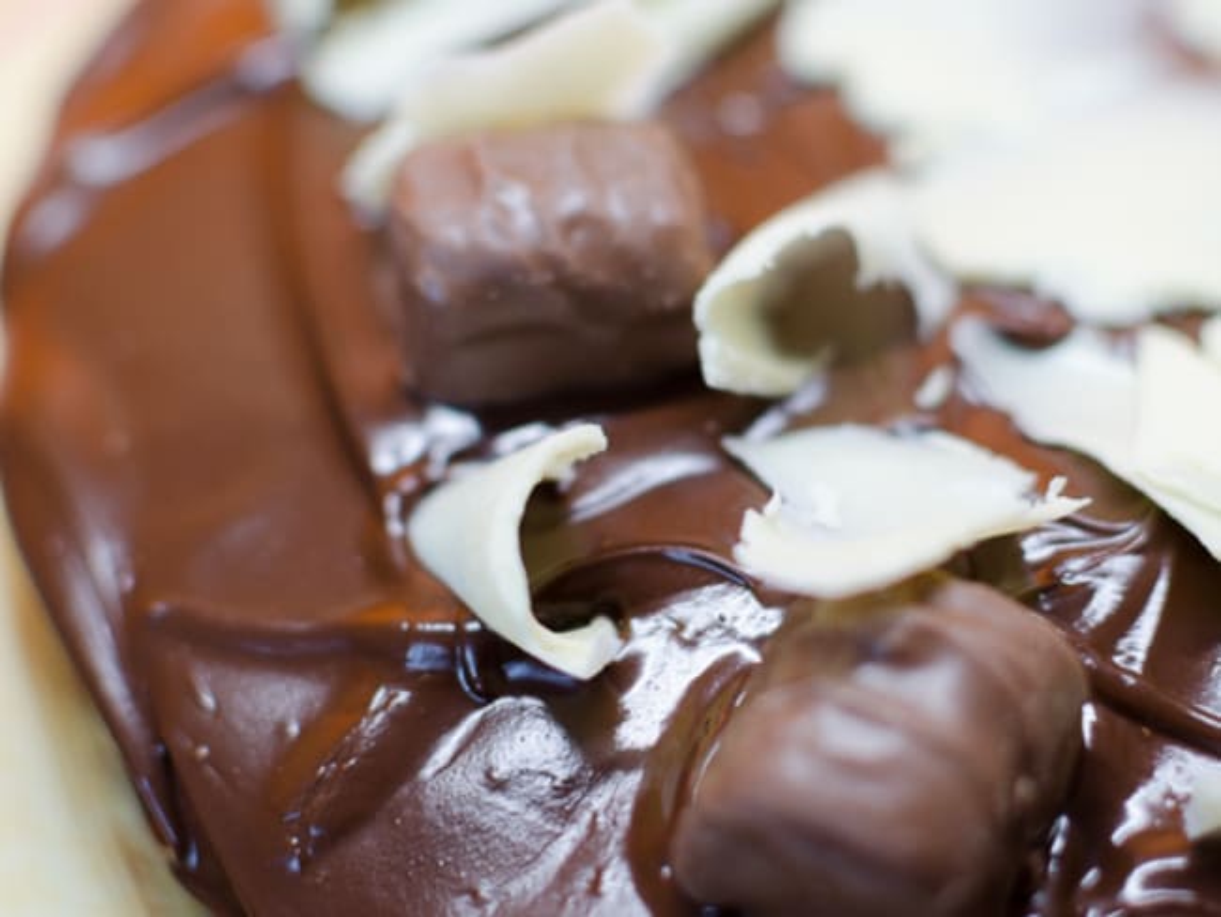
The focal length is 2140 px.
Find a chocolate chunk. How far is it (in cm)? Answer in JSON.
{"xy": [549, 262], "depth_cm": 16.3}
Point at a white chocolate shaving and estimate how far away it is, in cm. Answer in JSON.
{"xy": [880, 504], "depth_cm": 15.3}
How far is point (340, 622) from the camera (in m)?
0.158
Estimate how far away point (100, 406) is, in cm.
17.9
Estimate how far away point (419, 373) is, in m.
0.171
